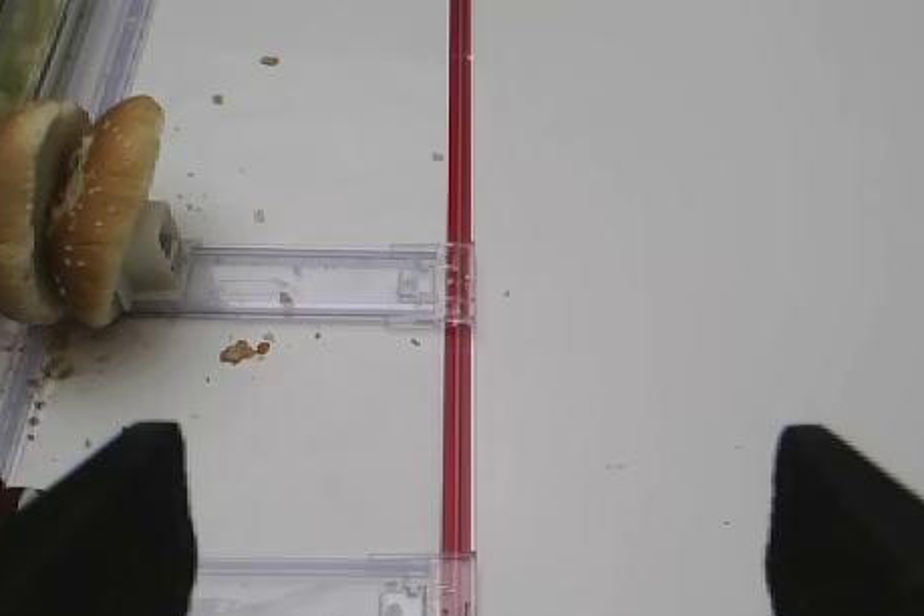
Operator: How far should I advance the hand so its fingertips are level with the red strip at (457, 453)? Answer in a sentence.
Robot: The forward distance from the fingertips along the approach axis to the red strip at (457, 453) is 21.2 cm.
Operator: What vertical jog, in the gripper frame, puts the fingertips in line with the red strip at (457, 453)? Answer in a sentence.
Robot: In the gripper's frame, the vertical correction needed to align with the red strip at (457, 453) is 14.0 cm down.
